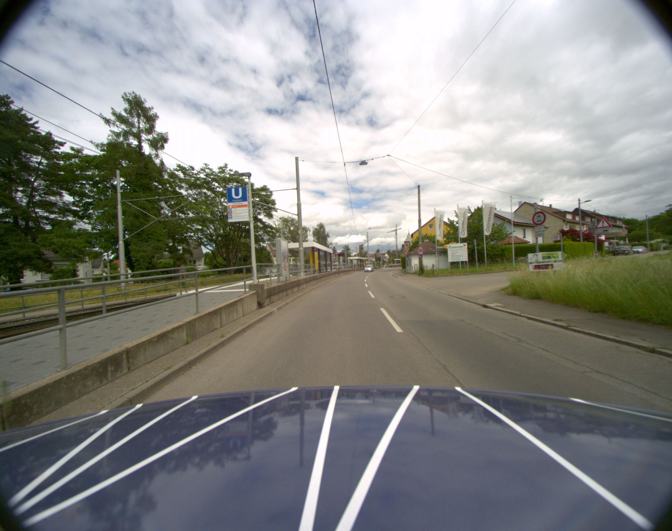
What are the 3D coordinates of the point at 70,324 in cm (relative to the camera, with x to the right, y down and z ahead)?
(-1059, 222, 935)

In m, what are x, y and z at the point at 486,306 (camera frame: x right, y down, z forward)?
(5.41, 1.40, 8.56)

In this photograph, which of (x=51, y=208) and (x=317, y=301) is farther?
(x=51, y=208)

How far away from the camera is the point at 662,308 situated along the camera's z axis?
506 centimetres

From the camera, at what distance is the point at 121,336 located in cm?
414

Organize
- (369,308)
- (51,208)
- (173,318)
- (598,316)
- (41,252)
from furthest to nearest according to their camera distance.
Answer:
(51,208), (41,252), (369,308), (598,316), (173,318)

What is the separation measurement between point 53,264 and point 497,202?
42.7m

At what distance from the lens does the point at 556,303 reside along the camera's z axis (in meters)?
7.46

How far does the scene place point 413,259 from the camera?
3187 cm

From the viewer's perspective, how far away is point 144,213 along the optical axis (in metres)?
21.9

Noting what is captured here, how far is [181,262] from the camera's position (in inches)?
1119

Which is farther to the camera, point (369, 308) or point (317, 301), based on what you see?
point (317, 301)

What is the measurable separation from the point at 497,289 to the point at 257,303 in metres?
12.2

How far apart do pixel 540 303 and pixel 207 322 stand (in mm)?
10373

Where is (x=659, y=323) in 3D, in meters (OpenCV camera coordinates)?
(6.76, 1.15, 4.95)

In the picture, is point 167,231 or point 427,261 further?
point 427,261

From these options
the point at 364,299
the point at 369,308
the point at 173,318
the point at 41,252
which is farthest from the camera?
the point at 41,252

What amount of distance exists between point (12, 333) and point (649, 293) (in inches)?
735

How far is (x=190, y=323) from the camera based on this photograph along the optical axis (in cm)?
483

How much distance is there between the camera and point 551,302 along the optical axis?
7584mm

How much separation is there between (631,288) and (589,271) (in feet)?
8.14

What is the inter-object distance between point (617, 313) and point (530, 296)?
9.79 feet

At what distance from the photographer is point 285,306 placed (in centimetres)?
949
